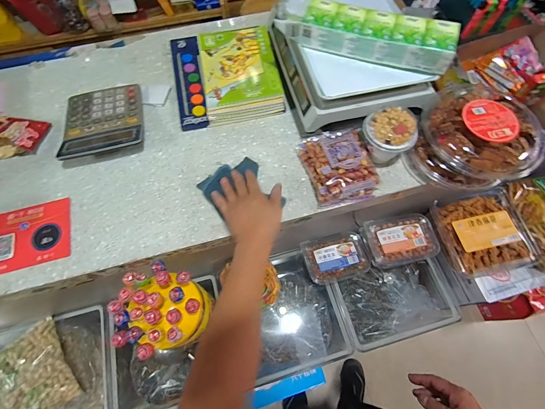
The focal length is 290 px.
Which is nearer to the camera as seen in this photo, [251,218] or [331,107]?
[251,218]

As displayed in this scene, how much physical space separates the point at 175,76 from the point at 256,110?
0.747 ft

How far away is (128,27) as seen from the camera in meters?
1.271

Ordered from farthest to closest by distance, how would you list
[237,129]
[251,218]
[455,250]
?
[455,250] → [237,129] → [251,218]

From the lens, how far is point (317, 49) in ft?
1.813

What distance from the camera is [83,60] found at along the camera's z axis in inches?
28.69

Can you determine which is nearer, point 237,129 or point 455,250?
point 237,129

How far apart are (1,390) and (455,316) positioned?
3.728ft

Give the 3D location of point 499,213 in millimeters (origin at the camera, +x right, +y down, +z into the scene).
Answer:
(589, 23, 751)

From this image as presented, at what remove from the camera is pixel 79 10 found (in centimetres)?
121.2

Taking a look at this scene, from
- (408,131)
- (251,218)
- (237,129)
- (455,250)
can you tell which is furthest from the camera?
(455,250)

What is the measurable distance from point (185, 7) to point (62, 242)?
1217 mm

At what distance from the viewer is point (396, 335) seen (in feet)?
2.613

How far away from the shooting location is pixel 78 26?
4.099 ft

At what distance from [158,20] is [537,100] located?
4.577ft

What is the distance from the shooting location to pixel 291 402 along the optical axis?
1225mm

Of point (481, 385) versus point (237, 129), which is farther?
point (481, 385)

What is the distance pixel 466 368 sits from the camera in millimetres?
1316

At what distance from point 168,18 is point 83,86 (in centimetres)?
81.3

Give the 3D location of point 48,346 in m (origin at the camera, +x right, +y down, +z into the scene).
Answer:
(-0.557, 0.353, 0.720)

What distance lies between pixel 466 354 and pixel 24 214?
1714 millimetres

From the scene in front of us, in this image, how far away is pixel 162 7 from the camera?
4.129ft

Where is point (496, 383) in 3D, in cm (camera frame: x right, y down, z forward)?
(100.0, 80.0, 129.4)
